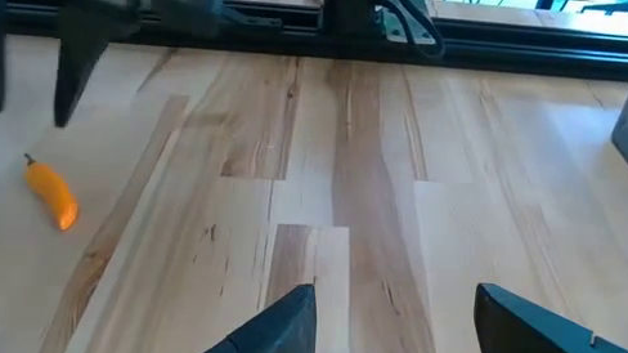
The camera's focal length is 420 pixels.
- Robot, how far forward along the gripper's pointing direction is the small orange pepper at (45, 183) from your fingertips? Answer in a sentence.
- Projected onto the approach axis, the distance from the fingertips to the small orange pepper at (45, 183) comes to 145 millimeters.
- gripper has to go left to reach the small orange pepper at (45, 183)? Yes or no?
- yes
